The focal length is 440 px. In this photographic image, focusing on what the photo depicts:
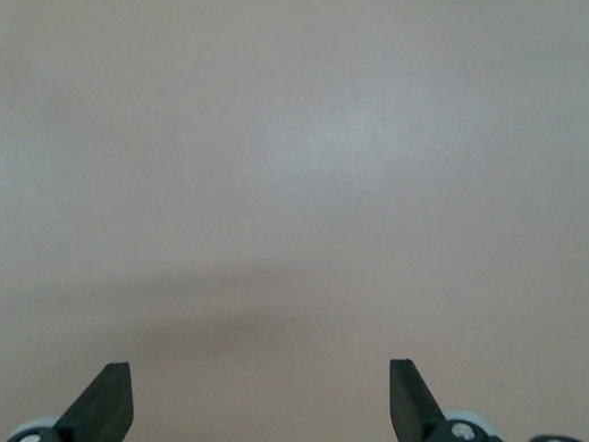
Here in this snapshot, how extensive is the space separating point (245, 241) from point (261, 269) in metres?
0.05

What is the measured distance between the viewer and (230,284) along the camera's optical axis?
0.68 meters

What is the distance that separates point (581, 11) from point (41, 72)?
827 mm

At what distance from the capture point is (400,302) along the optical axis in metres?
0.69

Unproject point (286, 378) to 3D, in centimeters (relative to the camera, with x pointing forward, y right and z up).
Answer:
(69.3, -1.3, -24.7)

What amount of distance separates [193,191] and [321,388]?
1.198ft

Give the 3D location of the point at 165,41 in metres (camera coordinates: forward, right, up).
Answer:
(0.652, -0.196, 0.271)

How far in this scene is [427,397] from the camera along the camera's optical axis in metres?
0.13

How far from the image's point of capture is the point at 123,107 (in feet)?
2.16

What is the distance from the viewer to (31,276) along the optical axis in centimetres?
67.6

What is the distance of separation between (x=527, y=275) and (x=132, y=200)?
62.3 cm

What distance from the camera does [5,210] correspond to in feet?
2.19

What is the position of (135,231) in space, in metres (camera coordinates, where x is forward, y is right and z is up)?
(0.674, -0.245, -0.016)

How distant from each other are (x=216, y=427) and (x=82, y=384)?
8.68 inches

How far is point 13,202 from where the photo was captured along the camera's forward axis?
0.67 meters

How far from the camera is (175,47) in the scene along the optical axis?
0.65m

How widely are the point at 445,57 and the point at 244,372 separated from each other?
57.5 cm

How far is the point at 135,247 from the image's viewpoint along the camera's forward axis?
676 mm
